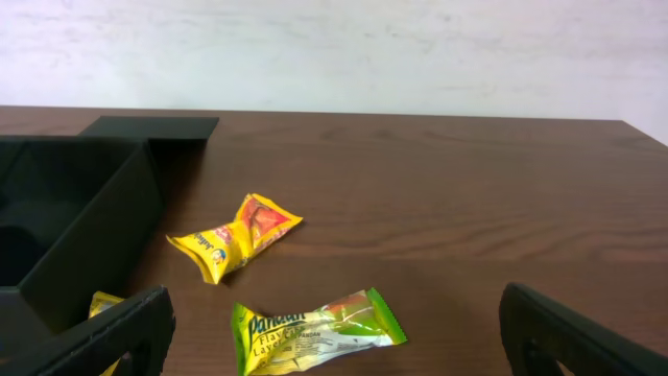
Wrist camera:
Question: A scan reads the image's pixels row by row starting from the top. Which does it reach first, the yellow packet near (235, 239) or the green packet near (314, 329)?
Answer: the yellow packet

Question: From the camera's view, which way should the gripper move to reach the yellow packet near (235, 239): right or left?
Answer: left

